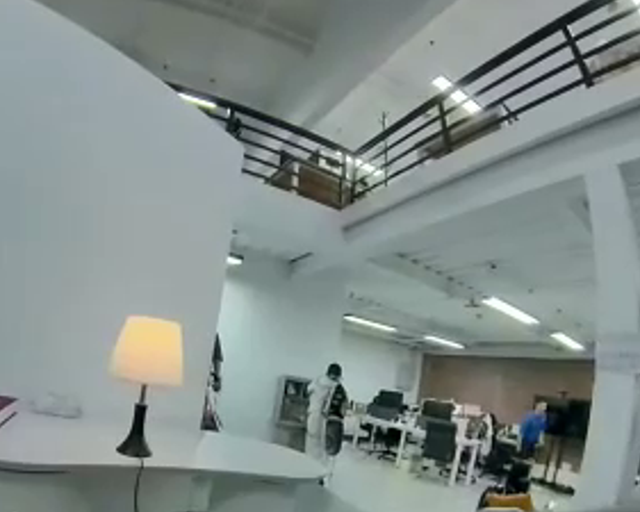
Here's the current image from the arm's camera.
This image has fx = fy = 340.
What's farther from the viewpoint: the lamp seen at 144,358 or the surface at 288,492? the surface at 288,492
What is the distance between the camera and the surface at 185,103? 1.50 m
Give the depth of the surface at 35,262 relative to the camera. 0.96 m
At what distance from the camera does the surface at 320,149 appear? 4.28 m
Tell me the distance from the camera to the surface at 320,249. 3.91 m
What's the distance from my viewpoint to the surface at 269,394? 4.21 m
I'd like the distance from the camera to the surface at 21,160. 1.02 m
